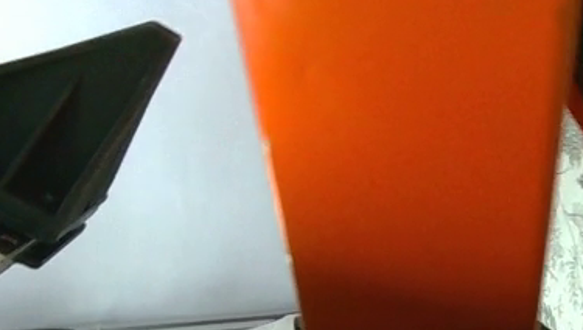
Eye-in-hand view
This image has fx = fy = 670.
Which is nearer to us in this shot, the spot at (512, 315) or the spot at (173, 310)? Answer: the spot at (512, 315)
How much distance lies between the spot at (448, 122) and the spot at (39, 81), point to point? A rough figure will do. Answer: 23 cm
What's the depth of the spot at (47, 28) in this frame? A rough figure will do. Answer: 70 cm
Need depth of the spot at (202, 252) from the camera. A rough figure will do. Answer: 87 cm
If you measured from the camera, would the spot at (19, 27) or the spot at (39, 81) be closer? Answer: the spot at (39, 81)
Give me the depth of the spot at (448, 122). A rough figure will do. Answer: 6 cm
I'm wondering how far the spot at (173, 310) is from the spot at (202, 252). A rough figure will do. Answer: 9 cm
